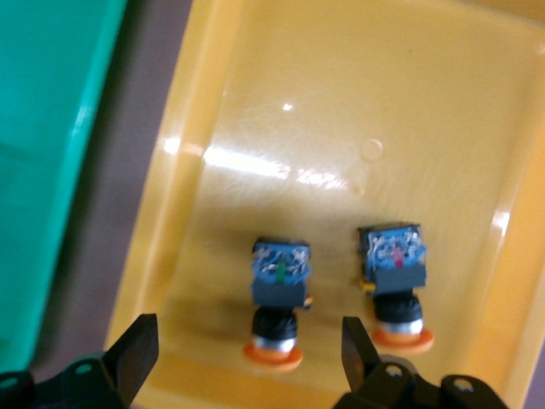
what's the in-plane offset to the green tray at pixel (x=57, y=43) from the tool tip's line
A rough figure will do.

It needs 0.13m left and 0.16m up.

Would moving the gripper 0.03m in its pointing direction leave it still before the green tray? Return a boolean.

true

